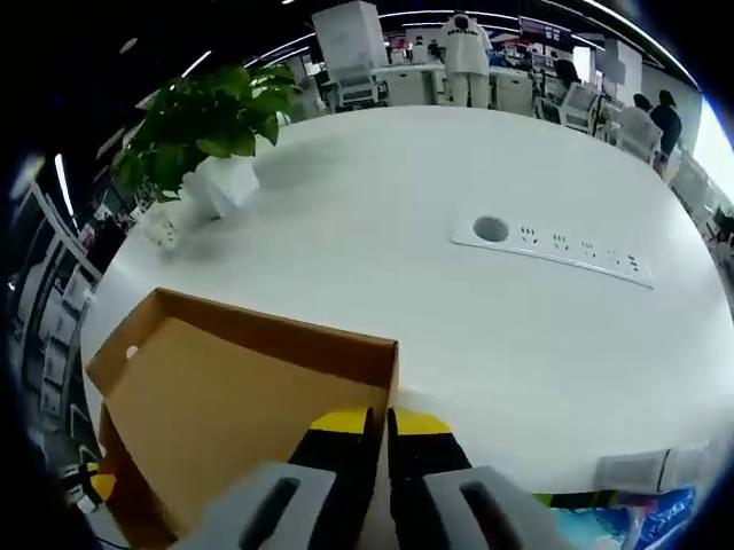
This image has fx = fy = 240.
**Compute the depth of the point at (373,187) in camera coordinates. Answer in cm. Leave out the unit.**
33.0

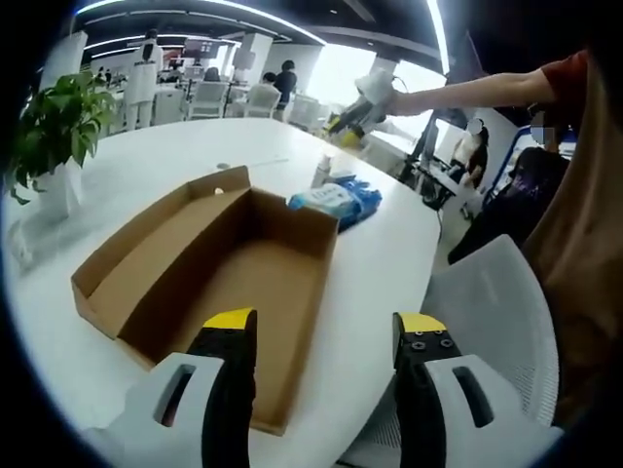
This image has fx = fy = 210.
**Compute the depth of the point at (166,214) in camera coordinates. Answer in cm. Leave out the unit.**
29.4

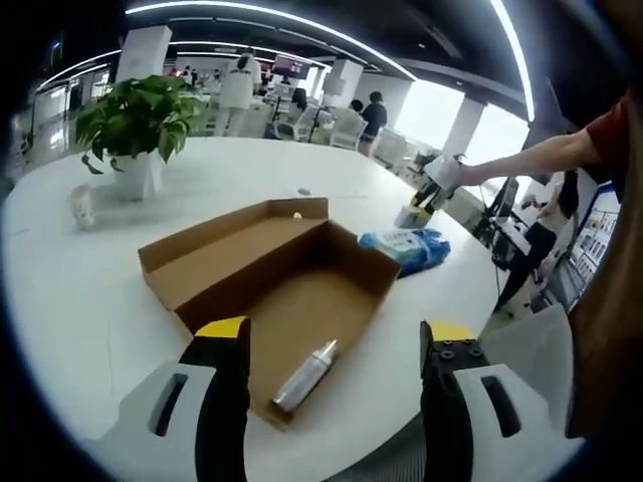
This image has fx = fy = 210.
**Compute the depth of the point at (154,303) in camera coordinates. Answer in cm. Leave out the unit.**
22.0

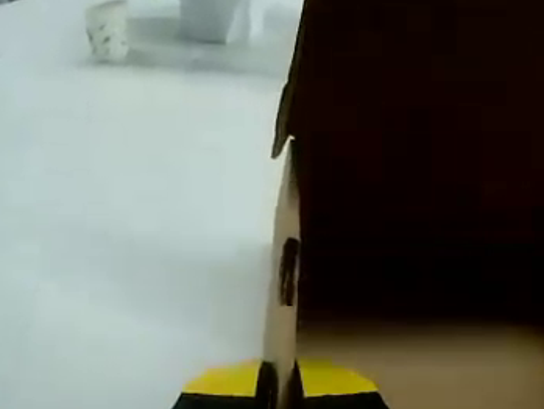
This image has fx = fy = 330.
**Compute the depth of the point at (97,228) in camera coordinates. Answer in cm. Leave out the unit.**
22.3

